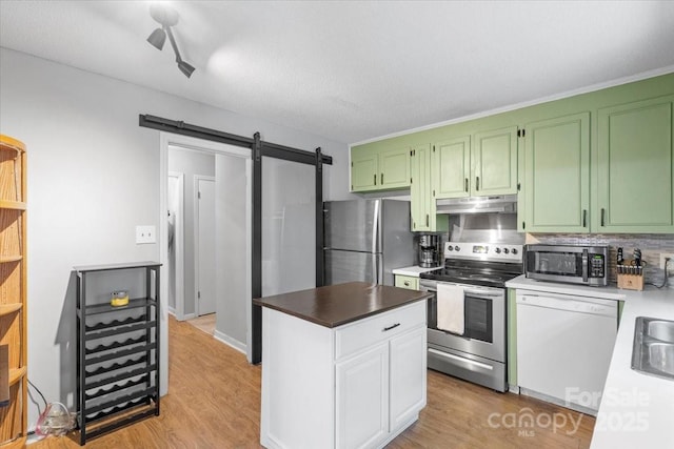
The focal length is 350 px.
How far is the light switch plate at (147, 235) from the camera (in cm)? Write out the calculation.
Endpoints: (135, 234), (156, 234)
Actual span ≈ 15.6 cm
Span in pixels = 156 − 135 = 21 px
Depth = focal length × actual span ÷ span in pixels = 350 × 15.6 ÷ 21 = 260.0 cm
